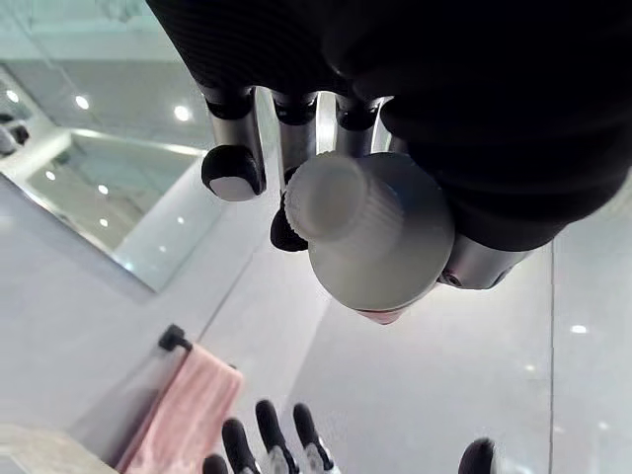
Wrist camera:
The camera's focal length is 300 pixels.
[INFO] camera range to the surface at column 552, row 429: 0.81 m
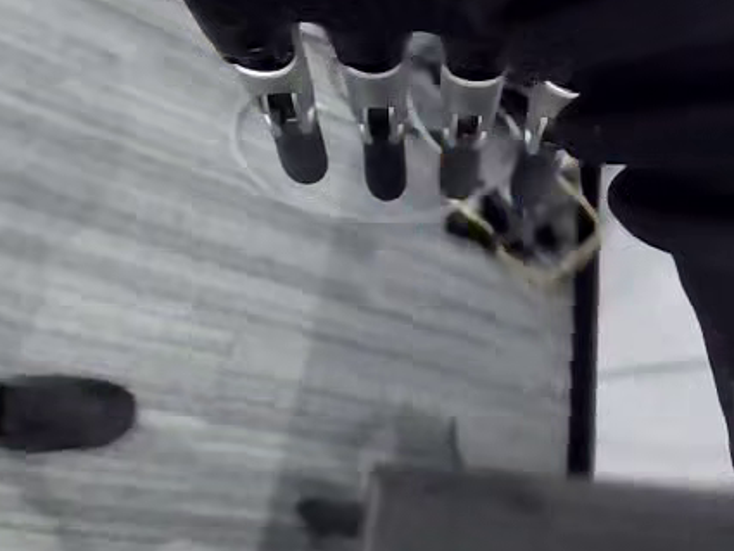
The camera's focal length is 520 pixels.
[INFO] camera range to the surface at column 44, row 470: 0.53 m
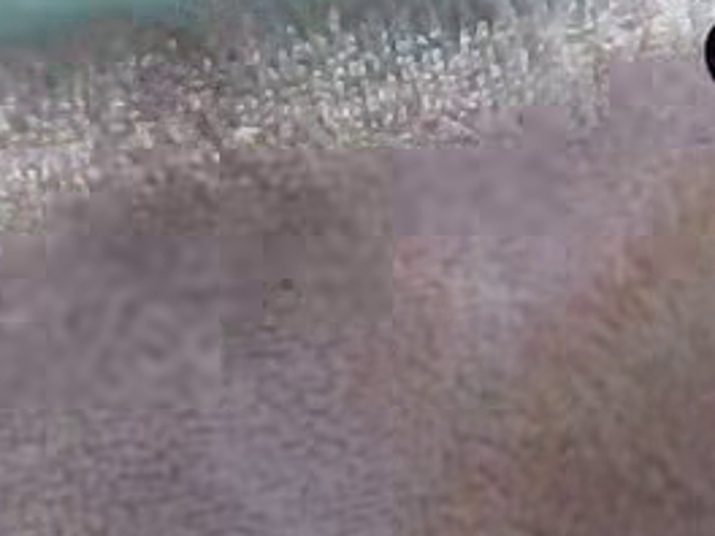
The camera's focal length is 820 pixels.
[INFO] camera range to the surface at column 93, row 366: 0.12 m
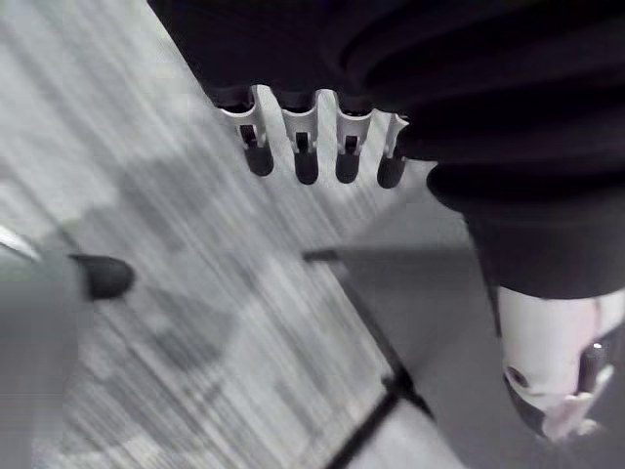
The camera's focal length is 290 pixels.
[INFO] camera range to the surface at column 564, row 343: 0.08 m
